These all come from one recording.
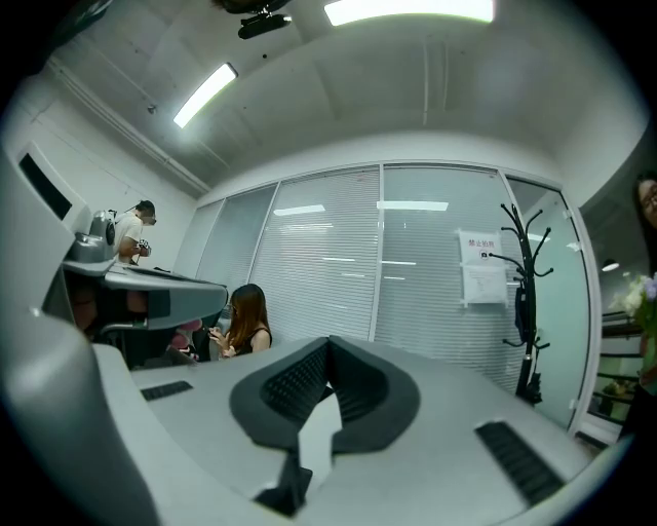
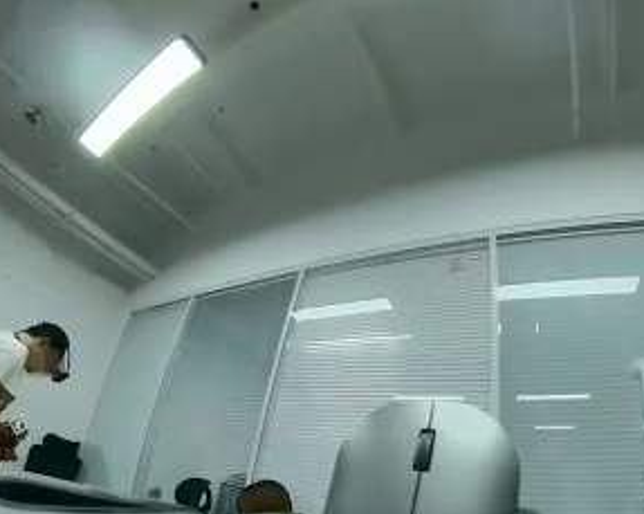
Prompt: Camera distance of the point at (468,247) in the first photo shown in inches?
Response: 29.7 inches

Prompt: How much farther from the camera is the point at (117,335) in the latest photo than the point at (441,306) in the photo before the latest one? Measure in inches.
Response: 90.2 inches

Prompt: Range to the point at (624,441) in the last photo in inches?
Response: 25.4 inches

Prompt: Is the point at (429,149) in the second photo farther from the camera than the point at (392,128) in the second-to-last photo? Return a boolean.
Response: true

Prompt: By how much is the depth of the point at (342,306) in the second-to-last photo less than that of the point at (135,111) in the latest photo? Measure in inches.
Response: 36.3 inches

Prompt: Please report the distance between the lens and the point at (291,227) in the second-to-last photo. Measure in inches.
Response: 50.1 inches

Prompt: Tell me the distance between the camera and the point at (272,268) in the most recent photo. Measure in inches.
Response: 83.4 inches

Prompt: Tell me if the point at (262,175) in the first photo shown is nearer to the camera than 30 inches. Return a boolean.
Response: false

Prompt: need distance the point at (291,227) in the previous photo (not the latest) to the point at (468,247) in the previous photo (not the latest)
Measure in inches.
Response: 51.1 inches

